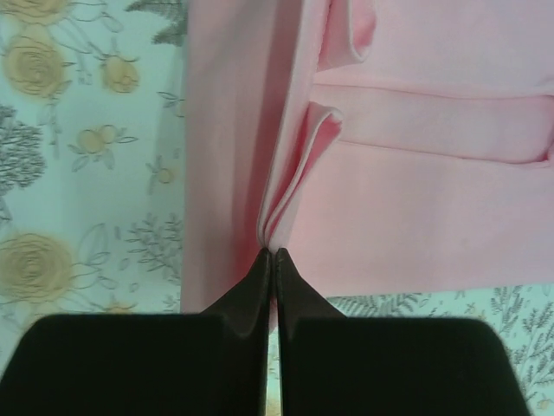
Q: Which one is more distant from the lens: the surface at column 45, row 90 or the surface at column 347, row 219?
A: the surface at column 347, row 219
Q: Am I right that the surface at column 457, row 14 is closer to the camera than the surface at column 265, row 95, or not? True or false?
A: false
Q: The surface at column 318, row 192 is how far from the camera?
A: 21.6 cm
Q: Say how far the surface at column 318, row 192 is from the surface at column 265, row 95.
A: 6.9 cm
